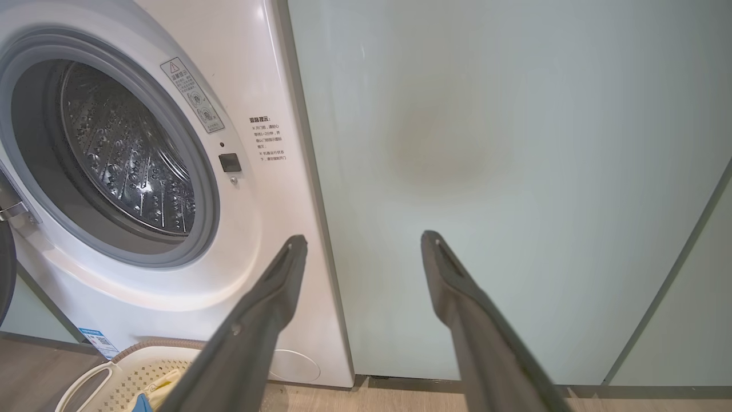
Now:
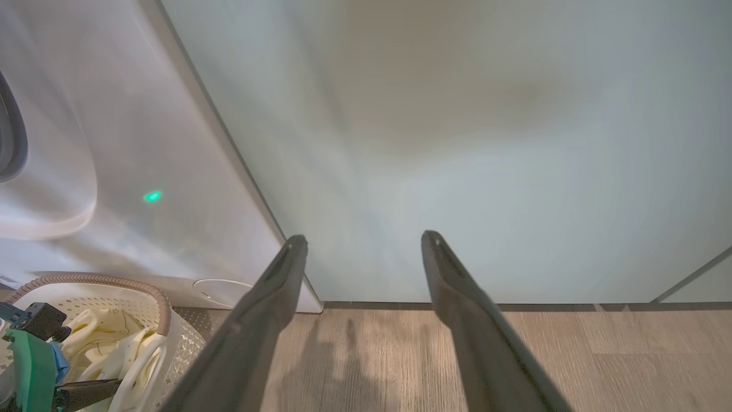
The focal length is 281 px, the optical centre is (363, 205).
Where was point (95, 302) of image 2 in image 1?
[182, 364]
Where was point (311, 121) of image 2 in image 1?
[378, 257]
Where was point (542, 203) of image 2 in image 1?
[496, 303]
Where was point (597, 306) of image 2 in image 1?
[570, 391]
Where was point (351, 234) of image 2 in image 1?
[387, 318]
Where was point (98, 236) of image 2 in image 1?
[221, 310]
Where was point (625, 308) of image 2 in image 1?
[594, 394]
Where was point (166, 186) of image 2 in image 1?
hidden
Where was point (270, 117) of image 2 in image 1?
[359, 254]
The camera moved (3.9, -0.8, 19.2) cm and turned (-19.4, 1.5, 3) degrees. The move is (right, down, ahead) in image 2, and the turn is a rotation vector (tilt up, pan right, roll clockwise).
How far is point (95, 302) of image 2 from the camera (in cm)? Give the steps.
Match in image 1: (182, 364)
Lens distortion: too large to triangulate
Estimated depth: about 38.0 cm
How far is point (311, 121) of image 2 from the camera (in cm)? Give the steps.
Match in image 1: (378, 257)
Lens distortion: small
Without the rotation = (378, 257) rotated by (19.4, -1.5, -3) degrees = (371, 160)
Parallax in x = 371 - 311 = 60 px
Pixels from centre = 371 - 363 = 8 px
Depth = (focal length * move right - pixels from centre * move ahead) / parallax = (281 * 3.9 - 8 * 19.2) / 60 = (1095.9 - 153.6) / 60 = 942.3 / 60 = 15.7 cm
